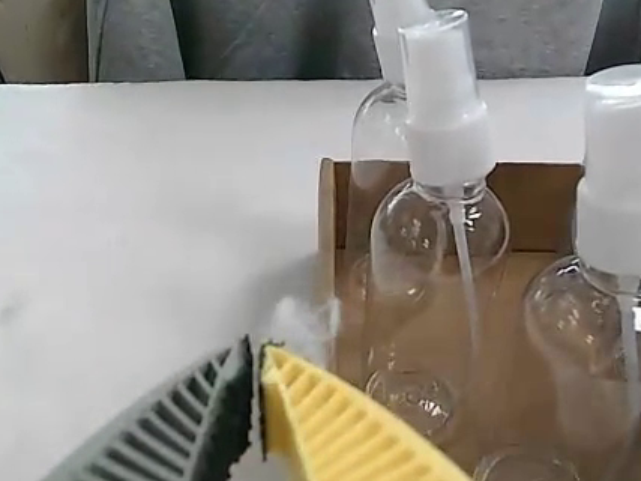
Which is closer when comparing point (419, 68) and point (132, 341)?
point (419, 68)

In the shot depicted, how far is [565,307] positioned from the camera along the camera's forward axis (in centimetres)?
19.4

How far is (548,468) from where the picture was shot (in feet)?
0.853

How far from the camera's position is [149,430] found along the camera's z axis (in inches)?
3.92

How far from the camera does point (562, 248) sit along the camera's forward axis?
0.361 metres

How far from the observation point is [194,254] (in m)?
0.384

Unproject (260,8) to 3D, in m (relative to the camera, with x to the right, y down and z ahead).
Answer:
(-0.051, -0.196, 0.564)

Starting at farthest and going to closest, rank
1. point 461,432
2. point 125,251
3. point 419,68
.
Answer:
1. point 125,251
2. point 461,432
3. point 419,68

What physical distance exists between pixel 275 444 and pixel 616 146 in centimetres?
9.8

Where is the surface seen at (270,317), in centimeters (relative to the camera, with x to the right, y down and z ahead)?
(-2.6, 4.0, 35.0)

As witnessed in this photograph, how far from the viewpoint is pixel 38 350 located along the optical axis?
1.091 ft

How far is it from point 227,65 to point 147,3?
0.088 m

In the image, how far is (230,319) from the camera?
0.348m

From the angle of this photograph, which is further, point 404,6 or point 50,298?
point 50,298

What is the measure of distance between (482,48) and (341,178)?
267 mm

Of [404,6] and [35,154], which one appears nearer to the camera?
[404,6]

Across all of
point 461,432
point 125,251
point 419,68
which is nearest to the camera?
point 419,68

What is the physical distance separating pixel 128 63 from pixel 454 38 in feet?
1.588

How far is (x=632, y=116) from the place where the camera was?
0.145 meters

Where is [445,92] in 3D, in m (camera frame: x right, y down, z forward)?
(0.033, -0.040, 0.182)

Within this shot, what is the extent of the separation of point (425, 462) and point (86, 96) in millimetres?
500

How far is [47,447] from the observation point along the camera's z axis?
0.964 feet

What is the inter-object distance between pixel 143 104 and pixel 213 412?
452mm
